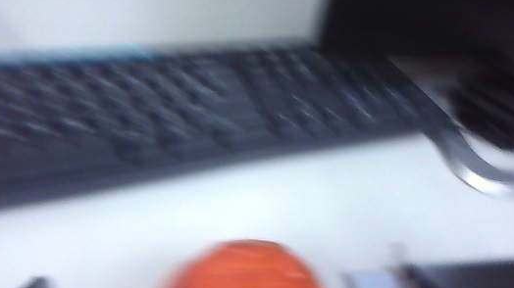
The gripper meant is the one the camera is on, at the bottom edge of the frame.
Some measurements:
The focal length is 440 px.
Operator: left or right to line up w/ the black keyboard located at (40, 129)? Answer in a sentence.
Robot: Aligning the TCP with the black keyboard located at (40, 129) requires a shift to the left.
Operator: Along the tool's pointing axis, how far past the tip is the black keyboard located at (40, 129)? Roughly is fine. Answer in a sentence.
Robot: Along the gripper's pointing direction, the black keyboard located at (40, 129) lies ahead of the fingertips by 16 cm.
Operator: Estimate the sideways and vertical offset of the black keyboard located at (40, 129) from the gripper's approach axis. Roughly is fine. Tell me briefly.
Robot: Move 13 cm left and 6 cm down.
